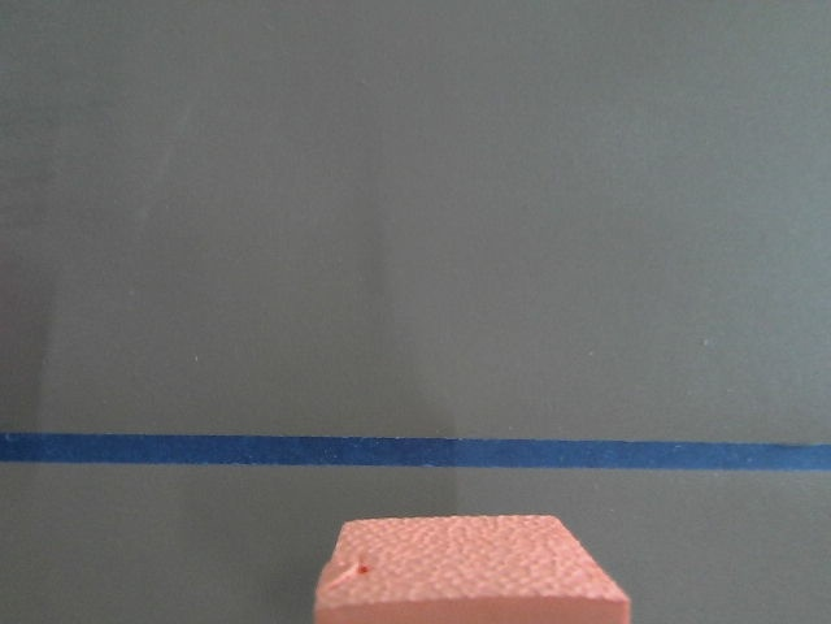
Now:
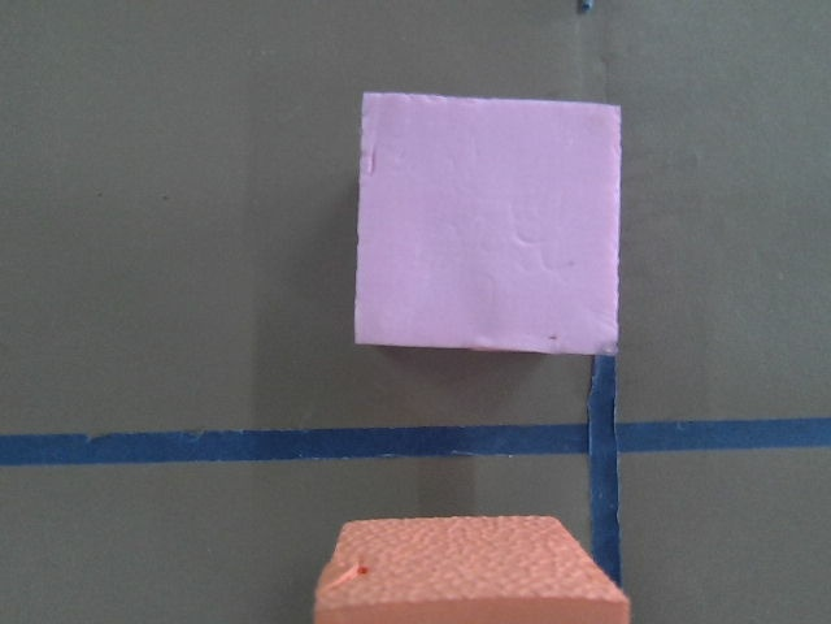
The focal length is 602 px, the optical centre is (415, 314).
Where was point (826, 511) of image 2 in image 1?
[156, 530]
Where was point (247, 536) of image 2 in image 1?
out of view
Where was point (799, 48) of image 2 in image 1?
[176, 72]
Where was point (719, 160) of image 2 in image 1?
[81, 176]
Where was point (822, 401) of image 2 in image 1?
[163, 417]
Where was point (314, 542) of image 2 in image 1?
out of view
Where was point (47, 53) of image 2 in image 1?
out of view
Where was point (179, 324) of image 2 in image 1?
out of view
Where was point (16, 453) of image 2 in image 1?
out of view
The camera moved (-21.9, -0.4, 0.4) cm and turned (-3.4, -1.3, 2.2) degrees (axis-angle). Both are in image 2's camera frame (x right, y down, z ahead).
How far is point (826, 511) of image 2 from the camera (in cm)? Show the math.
Match in image 1: (156, 530)
Lens distortion: small
With the camera's turn undone = (156, 530) rotated by (3.4, 1.3, -2.2) degrees = (184, 498)
Shift in x = 184 - 826 = -642 px
Pixels from centre = 184 - 415 = -231 px
Depth = (focal length · move right - pixels from centre · move ahead) / shift = (602 · (-21.9) - (-231) · 0.4) / (-642) = (-13183.8 - (-92.4)) / (-642) = -13091.4 / (-642) = 20.4 cm
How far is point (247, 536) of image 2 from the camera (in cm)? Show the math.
Match in image 1: out of view, so can't triangulate
Depth ≈ 19.4 cm
